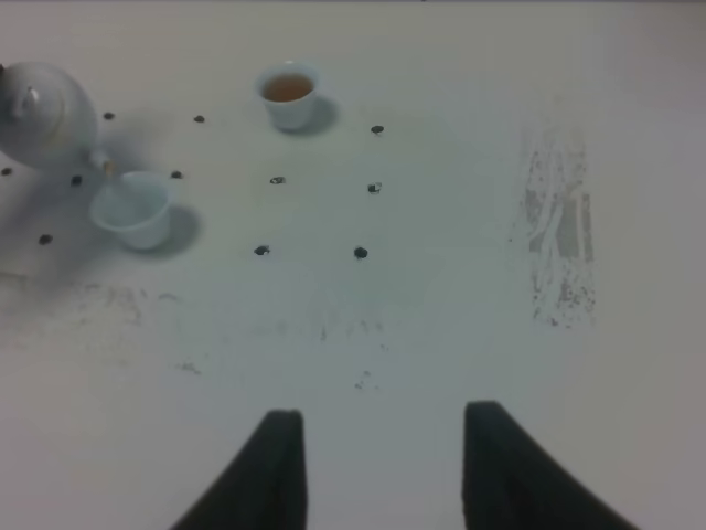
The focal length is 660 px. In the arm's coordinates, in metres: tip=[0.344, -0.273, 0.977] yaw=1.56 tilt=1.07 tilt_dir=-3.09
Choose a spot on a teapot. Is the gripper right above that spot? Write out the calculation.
Teapot: at (43, 117)
Where the gripper would land: below the image
Offset right in the image ≈ -0.229 m
Offset up in the image ≈ 0.310 m
Image right, in the arm's axes = (cos(yaw), sin(yaw)) = (cos(1.56), sin(1.56)) = (0.011, 1.000)
Image up, in the arm's axes = (-sin(yaw), cos(yaw)) = (-1.000, 0.011)
Move = offset right * image right + offset up * image up = -0.229 * (0.011, 1.000) + 0.310 * (-1.000, 0.011) = (-0.313, -0.226) m
New position = tip + move = (0.344, -0.273) + (-0.313, -0.226) = (0.031, -0.499) m
Distance to move = sqrt((-0.313)^2 + (-0.226)^2) = 0.386 m
Lined up (within 0.02 m)? 0.386 >= 0.02, so no
